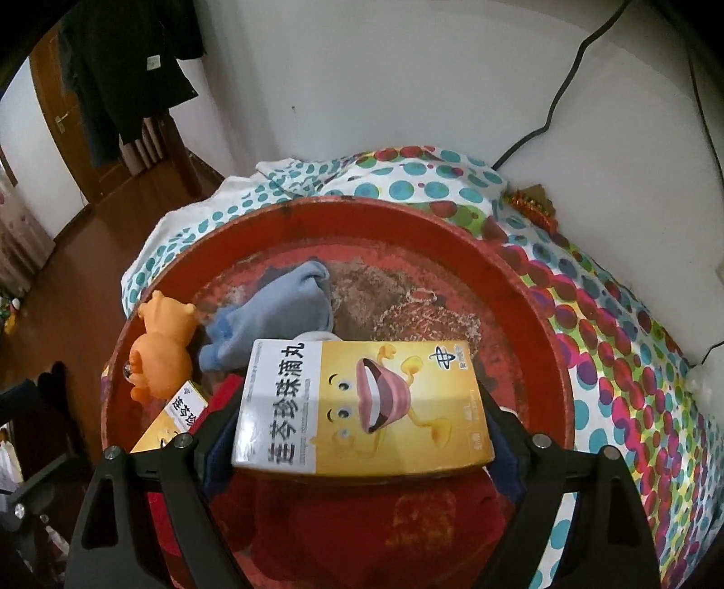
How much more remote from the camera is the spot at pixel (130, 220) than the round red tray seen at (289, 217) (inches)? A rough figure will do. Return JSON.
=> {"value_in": 42}
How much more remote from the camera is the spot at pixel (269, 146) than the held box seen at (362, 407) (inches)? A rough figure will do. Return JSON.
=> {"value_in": 22}
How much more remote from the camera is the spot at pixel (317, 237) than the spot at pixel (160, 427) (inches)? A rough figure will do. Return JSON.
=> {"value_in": 4}
